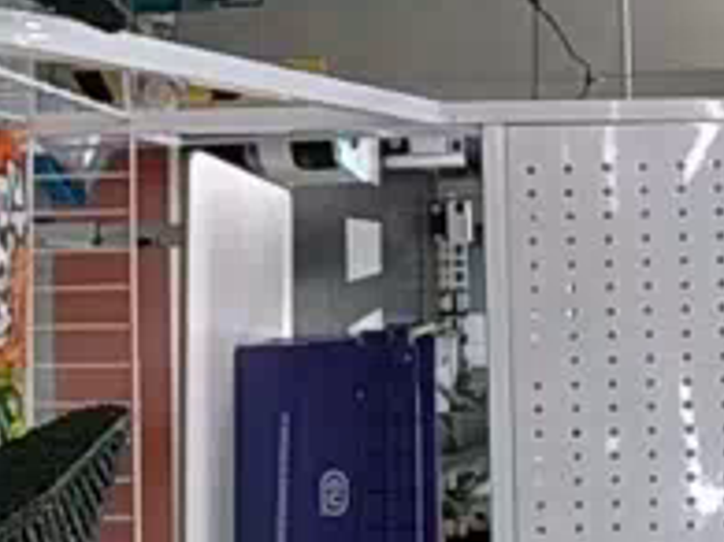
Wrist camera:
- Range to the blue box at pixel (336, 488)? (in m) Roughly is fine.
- ~1.4m
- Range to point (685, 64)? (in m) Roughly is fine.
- ~2.1m
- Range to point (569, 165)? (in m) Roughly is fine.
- ~0.5m
